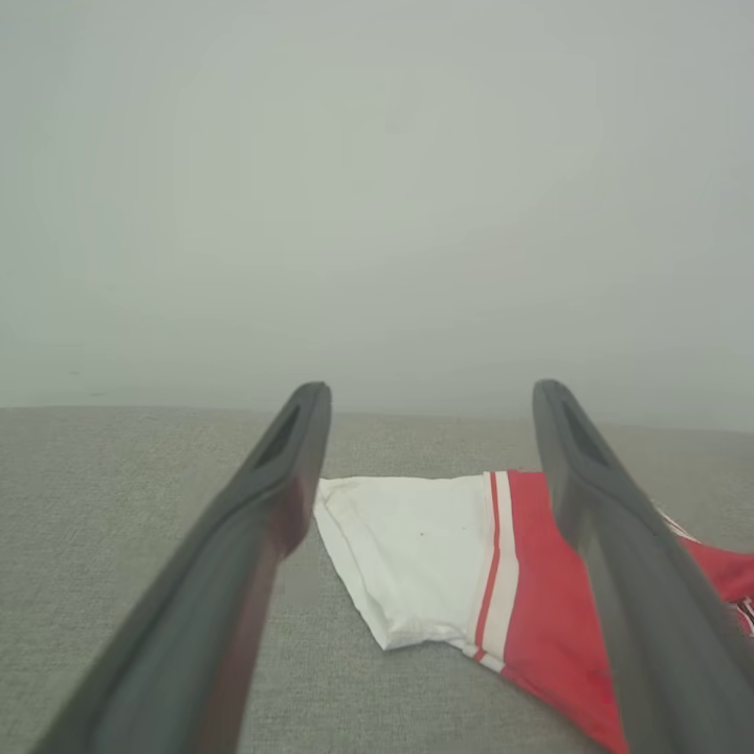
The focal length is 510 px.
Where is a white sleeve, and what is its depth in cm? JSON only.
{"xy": [403, 527], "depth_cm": 31.9}
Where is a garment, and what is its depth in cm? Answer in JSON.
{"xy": [455, 567], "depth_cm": 28.8}
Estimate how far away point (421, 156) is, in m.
0.573
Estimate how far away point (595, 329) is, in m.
0.675
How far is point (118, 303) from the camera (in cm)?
59.8
